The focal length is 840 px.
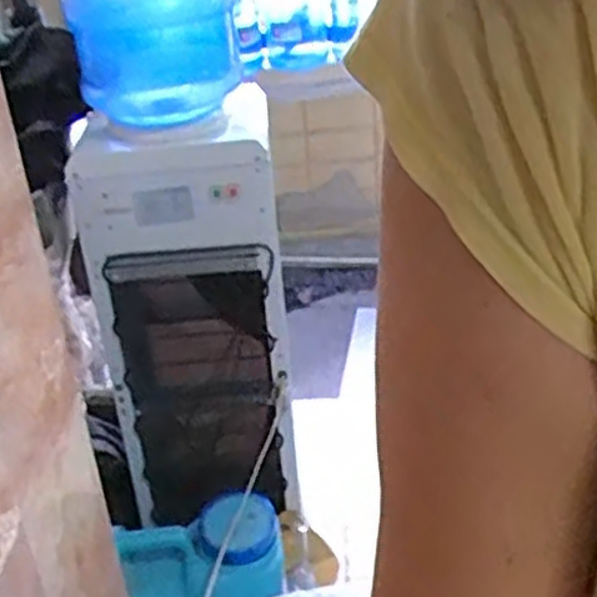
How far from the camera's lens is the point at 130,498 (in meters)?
1.569

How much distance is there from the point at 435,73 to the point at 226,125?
1.138 metres

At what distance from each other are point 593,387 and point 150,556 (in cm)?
115.6

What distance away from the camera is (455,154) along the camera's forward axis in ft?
0.674

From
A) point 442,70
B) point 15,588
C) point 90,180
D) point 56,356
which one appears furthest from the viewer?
point 90,180

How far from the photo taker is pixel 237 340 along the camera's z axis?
1425 millimetres

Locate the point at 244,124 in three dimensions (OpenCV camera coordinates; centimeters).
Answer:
(-8.9, -28.4, 134.7)

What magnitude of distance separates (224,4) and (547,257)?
3.752 ft

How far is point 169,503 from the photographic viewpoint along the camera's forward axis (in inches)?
64.60

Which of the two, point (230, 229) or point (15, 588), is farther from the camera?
point (230, 229)

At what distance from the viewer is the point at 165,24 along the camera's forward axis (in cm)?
118.8

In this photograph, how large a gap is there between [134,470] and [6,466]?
0.743 m

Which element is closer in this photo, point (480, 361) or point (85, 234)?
point (480, 361)

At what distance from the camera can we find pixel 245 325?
1351mm

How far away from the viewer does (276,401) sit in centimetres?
145.1

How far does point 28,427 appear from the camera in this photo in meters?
0.826

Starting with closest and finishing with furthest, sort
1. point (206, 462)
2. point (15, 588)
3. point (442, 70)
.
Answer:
point (442, 70) → point (15, 588) → point (206, 462)

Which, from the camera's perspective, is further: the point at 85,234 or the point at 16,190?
the point at 85,234

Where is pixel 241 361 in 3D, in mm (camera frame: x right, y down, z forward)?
(-98, 108, 1437)

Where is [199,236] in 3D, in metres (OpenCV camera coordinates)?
(-0.155, -0.096, 1.289)

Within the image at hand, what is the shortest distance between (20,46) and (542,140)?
4.657 ft

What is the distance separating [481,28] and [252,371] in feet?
4.172

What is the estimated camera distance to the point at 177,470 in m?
1.640
